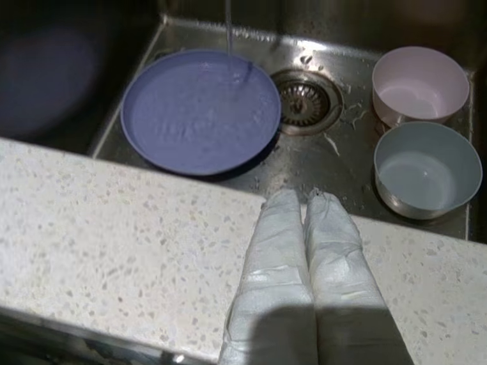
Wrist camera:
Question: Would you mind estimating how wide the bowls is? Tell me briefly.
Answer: Roughly 12 centimeters.

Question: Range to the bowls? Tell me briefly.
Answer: I'd estimate 52 centimeters.

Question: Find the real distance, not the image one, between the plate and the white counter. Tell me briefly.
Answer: Roughly 35 centimeters.

